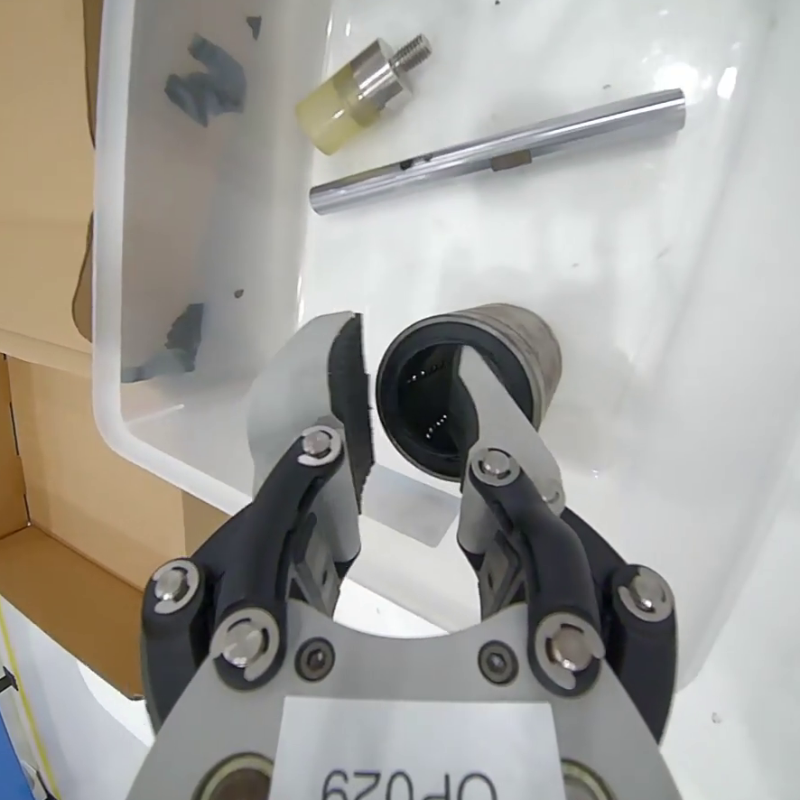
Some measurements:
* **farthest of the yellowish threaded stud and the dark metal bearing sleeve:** yellowish threaded stud
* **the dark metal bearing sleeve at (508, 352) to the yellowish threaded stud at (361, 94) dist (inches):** 5.3
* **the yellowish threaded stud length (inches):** 2.5
